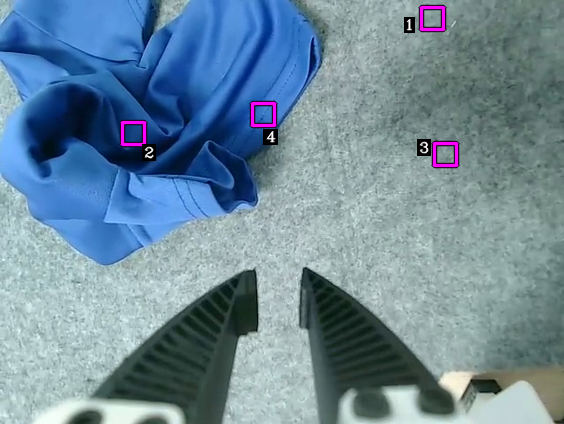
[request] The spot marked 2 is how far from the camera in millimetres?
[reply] 244
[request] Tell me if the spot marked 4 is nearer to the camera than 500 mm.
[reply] Yes.
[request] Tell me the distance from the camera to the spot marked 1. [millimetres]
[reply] 222
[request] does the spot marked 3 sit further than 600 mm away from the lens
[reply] No.
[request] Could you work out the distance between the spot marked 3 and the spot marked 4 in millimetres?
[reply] 111
